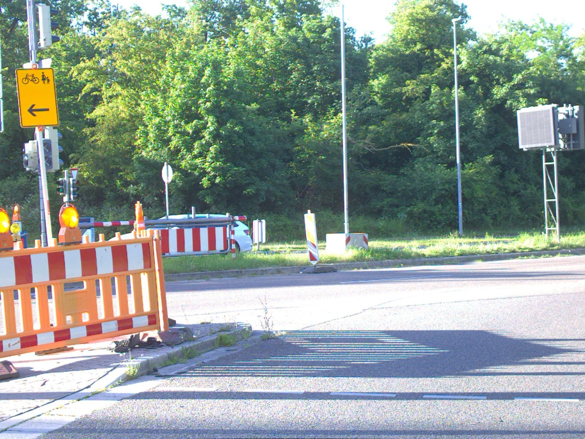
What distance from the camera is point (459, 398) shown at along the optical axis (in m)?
9.81

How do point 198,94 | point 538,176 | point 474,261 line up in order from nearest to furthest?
point 474,261, point 198,94, point 538,176

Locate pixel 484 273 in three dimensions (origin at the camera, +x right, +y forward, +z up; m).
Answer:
(3.96, 25.89, -1.10)

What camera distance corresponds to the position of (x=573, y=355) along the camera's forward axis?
12.4 meters

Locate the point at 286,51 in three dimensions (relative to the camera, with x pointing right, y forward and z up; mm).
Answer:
(-336, 65900, 8801)

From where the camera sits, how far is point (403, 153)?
6437 centimetres

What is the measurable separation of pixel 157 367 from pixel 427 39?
58894 millimetres

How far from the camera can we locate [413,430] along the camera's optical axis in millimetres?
8463

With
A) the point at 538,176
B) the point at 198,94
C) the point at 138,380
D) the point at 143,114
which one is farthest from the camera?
the point at 538,176

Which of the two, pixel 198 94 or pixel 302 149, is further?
pixel 302 149

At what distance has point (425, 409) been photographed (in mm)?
9290

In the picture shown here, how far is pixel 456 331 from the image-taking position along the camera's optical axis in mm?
14530

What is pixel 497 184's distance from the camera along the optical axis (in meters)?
60.7

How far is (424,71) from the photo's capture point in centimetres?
6794

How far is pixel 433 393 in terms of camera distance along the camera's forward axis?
9967mm

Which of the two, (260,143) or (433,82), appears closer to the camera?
(260,143)

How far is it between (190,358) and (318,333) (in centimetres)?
285

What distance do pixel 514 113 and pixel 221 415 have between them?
59526 millimetres

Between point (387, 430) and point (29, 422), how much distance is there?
8.08ft

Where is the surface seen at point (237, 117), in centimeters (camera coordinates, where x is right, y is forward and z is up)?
(-242, 5518, 445)

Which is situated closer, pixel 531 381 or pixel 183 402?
pixel 183 402

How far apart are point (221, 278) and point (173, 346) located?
1388 centimetres

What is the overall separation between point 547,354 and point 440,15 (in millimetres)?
56665
